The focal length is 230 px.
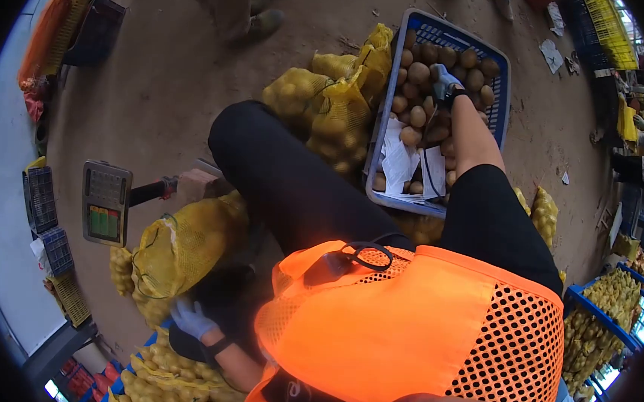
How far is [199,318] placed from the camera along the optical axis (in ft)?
1.362

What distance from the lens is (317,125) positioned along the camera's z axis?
586 mm

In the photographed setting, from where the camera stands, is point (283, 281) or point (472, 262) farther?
point (283, 281)

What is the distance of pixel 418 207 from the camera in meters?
0.534

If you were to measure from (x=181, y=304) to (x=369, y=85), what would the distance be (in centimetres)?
71.8

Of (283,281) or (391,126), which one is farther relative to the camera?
(391,126)

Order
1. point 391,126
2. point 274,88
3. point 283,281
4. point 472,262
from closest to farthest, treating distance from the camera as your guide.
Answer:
point 472,262
point 283,281
point 391,126
point 274,88

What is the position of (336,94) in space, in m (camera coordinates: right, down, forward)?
(0.035, -0.249, 0.500)

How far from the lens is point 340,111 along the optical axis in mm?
531

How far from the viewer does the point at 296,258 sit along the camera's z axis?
0.392m

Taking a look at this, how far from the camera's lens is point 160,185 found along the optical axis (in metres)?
0.677

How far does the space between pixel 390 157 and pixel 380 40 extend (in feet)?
1.100

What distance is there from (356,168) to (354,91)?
0.692 feet

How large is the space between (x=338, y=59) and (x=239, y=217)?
21.67 inches

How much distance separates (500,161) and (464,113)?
0.137m

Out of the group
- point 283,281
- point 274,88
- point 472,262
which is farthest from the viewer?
point 274,88

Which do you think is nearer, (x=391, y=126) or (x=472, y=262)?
(x=472, y=262)

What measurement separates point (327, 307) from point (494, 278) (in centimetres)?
16.3

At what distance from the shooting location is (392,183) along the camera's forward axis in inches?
22.80

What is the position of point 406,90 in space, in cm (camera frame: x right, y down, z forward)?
(23.3, -30.2, 55.0)

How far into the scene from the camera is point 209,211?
0.517 metres

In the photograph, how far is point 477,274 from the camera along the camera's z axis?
13.3 cm

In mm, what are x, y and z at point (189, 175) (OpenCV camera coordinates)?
(-412, -76, 631)
